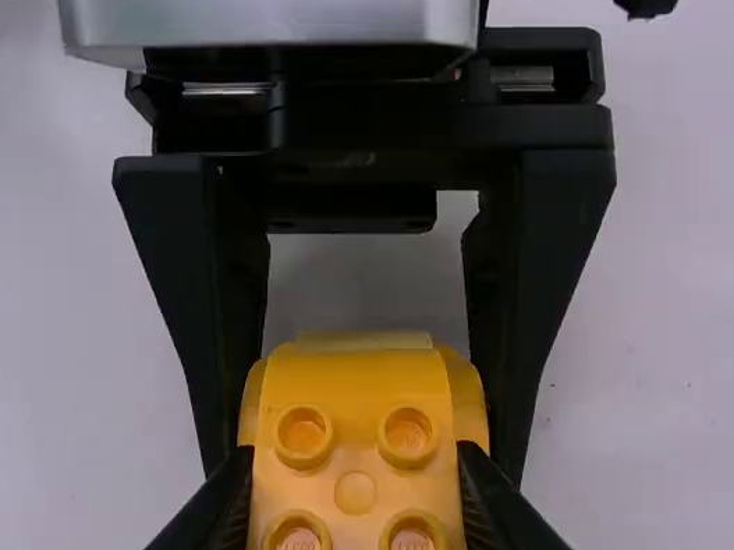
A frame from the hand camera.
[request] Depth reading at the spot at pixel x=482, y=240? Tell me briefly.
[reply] It's 139 mm away.
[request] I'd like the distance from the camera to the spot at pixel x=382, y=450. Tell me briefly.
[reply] 85 mm or so.
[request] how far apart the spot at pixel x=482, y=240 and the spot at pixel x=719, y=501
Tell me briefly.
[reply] My estimate is 87 mm.
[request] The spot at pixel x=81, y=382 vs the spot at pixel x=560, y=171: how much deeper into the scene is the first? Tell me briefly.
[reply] The spot at pixel x=81, y=382 is 55 mm farther back.
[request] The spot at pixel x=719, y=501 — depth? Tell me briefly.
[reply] About 136 mm.
